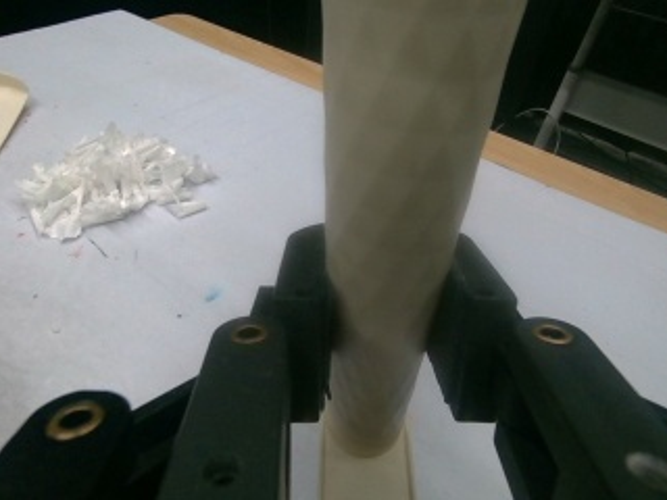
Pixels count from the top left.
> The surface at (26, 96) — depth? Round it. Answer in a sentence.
The camera is separated from the surface at (26, 96) by 40 centimeters.
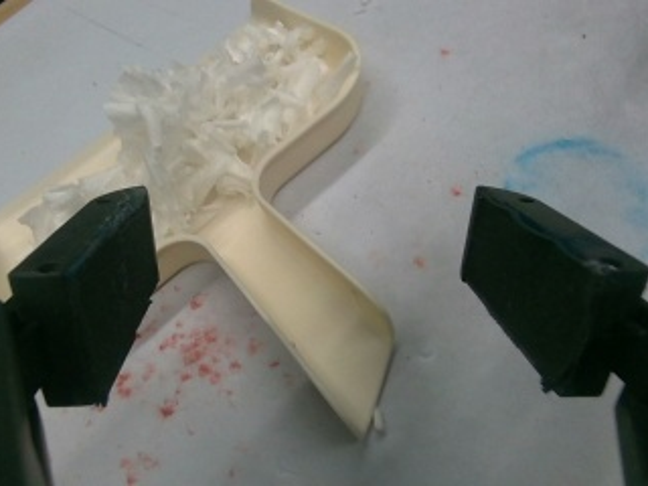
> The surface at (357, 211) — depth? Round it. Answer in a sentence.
The camera is separated from the surface at (357, 211) by 16 centimeters.
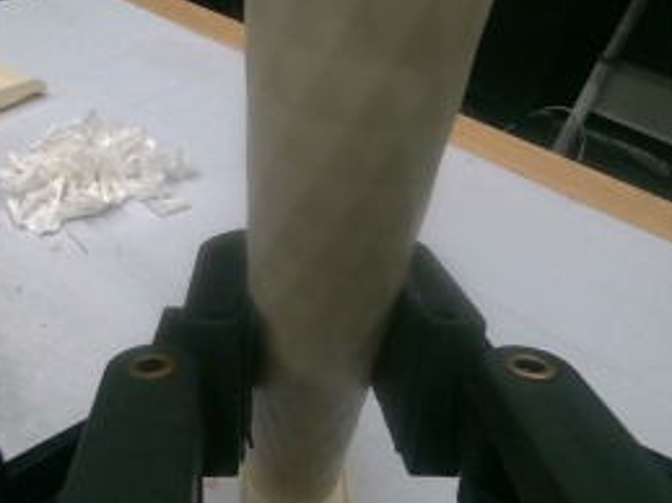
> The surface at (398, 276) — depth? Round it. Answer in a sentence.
The camera is separated from the surface at (398, 276) by 8 centimeters.
